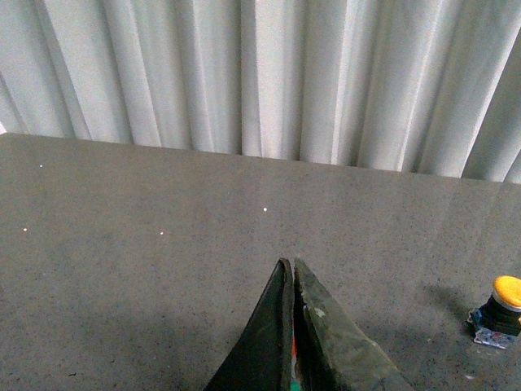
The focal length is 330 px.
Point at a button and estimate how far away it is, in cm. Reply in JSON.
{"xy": [501, 311], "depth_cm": 31.5}
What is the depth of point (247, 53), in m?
0.593
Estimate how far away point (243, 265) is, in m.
0.445
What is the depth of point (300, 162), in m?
0.720
